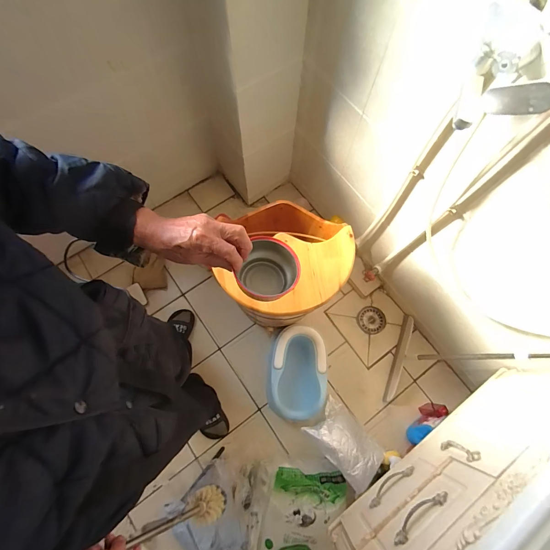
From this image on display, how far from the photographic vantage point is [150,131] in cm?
108.6

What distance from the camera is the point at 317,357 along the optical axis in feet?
3.893

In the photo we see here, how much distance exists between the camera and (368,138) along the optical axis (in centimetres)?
100.1

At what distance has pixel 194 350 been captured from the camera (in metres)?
1.320

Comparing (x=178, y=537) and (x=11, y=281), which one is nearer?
(x=11, y=281)

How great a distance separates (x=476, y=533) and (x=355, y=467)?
54.4 centimetres

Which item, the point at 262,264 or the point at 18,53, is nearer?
the point at 262,264

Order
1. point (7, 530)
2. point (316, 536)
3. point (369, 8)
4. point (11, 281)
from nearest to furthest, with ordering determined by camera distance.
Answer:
point (7, 530)
point (11, 281)
point (369, 8)
point (316, 536)

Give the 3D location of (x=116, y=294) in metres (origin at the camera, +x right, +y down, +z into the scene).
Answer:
(-0.234, 0.029, 0.458)

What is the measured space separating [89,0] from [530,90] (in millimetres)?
941

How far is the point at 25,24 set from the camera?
2.309 ft

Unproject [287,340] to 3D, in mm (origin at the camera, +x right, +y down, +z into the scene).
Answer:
(48, 258, 1215)

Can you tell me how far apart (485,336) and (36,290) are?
1.289 m

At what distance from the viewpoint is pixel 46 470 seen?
0.245 meters

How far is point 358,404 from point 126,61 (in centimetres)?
143.7

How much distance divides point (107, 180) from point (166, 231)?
9.7cm

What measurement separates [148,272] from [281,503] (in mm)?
1022

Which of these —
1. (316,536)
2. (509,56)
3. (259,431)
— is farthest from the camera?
(259,431)

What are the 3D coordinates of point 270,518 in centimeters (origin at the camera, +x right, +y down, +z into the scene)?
(-1.5, 83.6, 106.1)

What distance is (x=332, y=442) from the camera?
109.2 centimetres

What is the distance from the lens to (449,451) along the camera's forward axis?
81.3cm

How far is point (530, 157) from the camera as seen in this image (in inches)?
24.27

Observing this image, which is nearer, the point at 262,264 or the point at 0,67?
the point at 262,264
